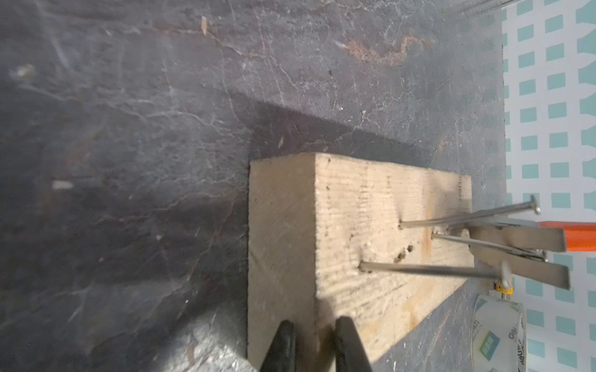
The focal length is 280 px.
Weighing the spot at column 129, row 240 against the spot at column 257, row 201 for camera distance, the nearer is the spot at column 129, row 240.
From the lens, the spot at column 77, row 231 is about 8.1 centimeters away.
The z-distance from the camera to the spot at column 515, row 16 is 61.6 centimeters.
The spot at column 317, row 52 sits 15.3 centimeters from the camera.
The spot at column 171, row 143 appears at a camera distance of 9.8 centimeters.
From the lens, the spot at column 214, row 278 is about 10.9 centimeters away.
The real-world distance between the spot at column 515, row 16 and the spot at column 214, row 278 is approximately 85.0 centimeters.
